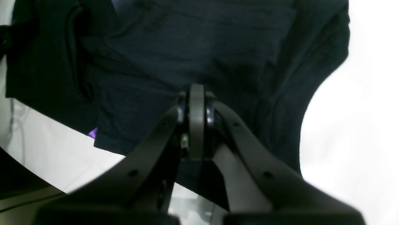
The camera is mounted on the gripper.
Q1. Estimate how far from the lens pixel (117, 189) is. Say it as you would aloud.
A1. Five centimetres.

Q2. How much is the distance from pixel (118, 201) to pixel (264, 168)? Say it as you would aloud.
A2. Five centimetres.

Q3. Let me know the depth of pixel (264, 168). Say it as you would aloud.
A3. Six centimetres.

Q4. Estimate how far from the lens pixel (297, 202) is. Say it as you would aloud.
A4. Five centimetres.

Q5. From pixel (297, 202), how far is pixel (115, 186)? Say it as you would aloud.
A5. Five centimetres.

Q6. checking depth order, pixel (255, 149) or pixel (118, 201) nearer the camera?
A6. Pixel (118, 201).

